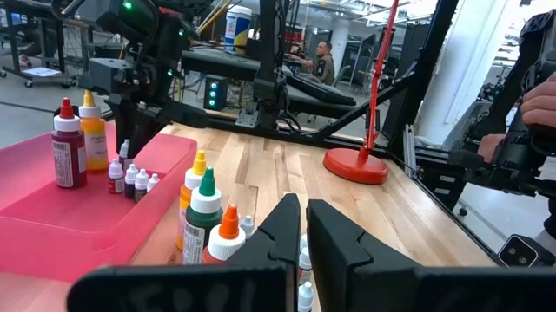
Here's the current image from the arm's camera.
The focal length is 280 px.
[request] Will a move to the left bring the gripper farther from the small bottle at column 68, row 138?
[reply] no
[request] Which is it in the photo: is the small bottle at column 68, row 138 to the left or to the right of the orange bottle at column 227, row 238?
[reply] left
[request] Depth from the camera, the orange bottle at column 227, row 238 as reference: is the small bottle at column 68, row 138 closer or farther?
[reply] farther
[request] Vertically in the frame, which direction is the small bottle at column 68, row 138 from the orange bottle at column 227, row 238: down or up?
[reply] up
